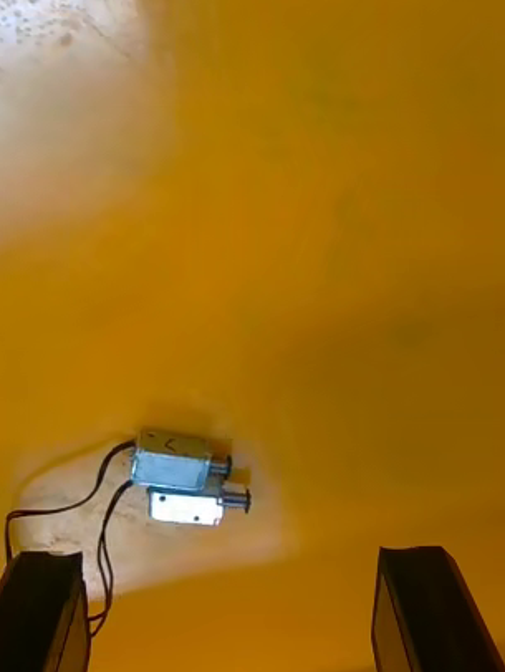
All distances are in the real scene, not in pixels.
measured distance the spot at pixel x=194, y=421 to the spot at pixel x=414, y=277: 2.9 inches
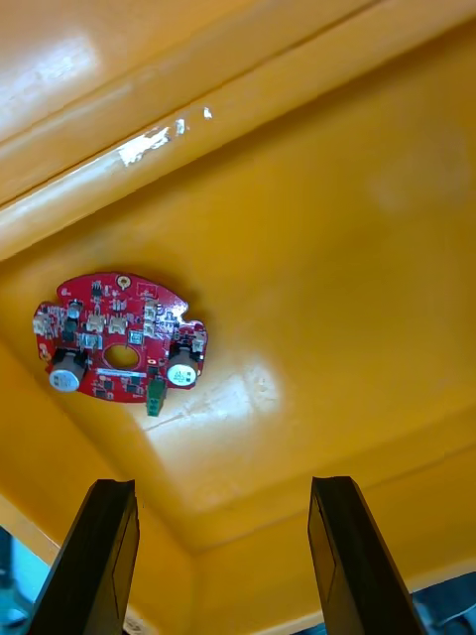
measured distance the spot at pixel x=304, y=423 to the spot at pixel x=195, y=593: 6.3 inches
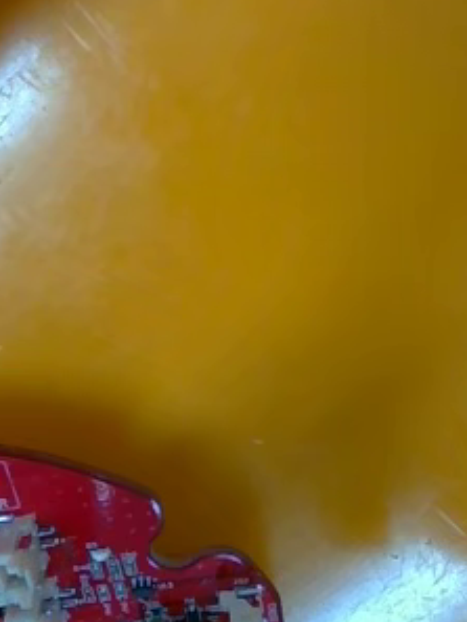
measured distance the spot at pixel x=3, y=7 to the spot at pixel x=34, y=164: 0.7 inches
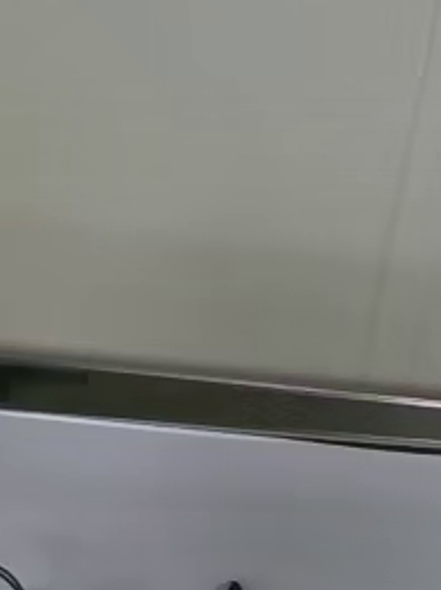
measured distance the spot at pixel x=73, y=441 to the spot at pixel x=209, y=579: 2.3 inches
